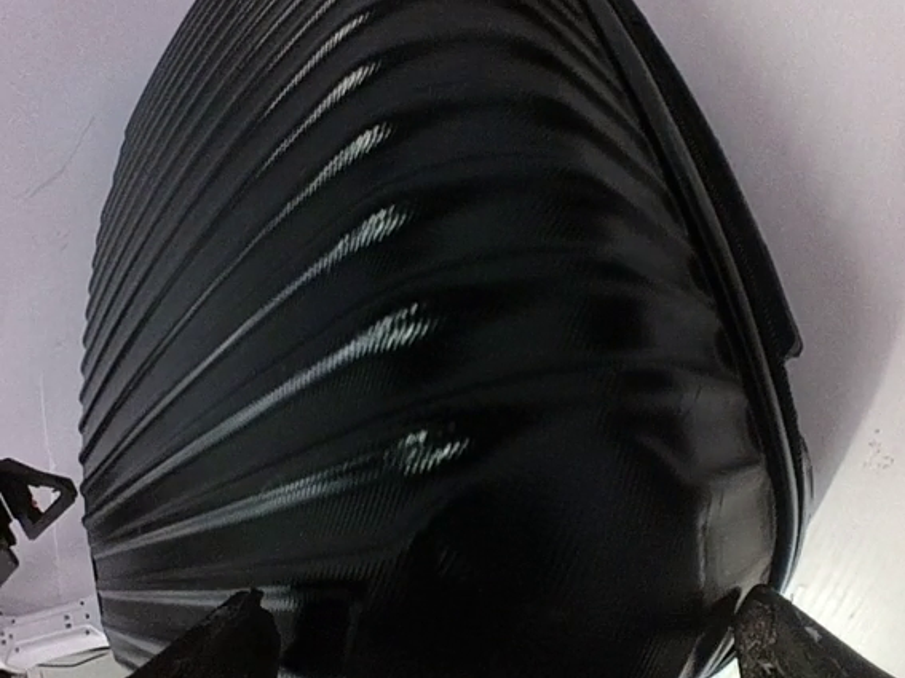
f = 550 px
Input: How far should you strafe to line up with the shell near (431, 366)? Round it.
Output: Left by 1 centimeter
Input: Quick one: depth of the shell near (431, 366)?
A. 13 centimeters
B. 6 centimeters
C. 20 centimeters
D. 9 centimeters
Output: D. 9 centimeters
